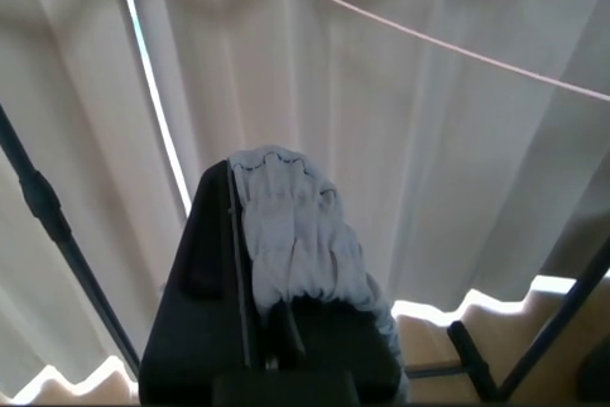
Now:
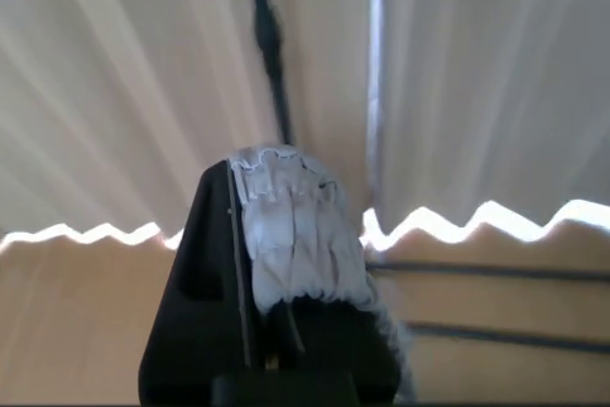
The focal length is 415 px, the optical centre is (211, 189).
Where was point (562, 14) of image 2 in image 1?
[334, 154]
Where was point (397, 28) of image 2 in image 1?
[199, 171]
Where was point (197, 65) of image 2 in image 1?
[6, 212]
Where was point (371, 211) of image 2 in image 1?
hidden
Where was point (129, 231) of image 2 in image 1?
out of view
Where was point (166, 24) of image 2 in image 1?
out of view
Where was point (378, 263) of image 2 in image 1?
hidden
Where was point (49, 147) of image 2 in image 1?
out of view
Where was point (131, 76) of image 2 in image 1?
out of view
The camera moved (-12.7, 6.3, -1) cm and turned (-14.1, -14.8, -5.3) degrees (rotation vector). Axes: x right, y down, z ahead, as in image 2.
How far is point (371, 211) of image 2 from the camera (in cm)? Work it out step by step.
Same point in image 1: hidden, so can't triangulate
Estimated depth ≈ 106.0 cm
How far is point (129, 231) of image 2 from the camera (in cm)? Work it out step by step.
Same point in image 1: out of view, so can't triangulate
Estimated depth ≈ 138.1 cm
